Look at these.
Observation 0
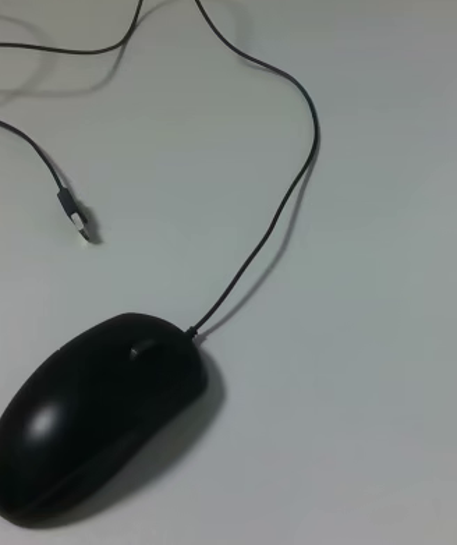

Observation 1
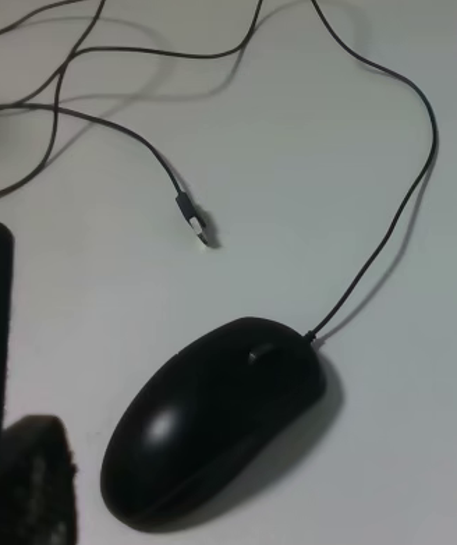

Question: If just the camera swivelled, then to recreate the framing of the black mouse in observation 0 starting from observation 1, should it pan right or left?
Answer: right

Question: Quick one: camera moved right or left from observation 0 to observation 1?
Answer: left

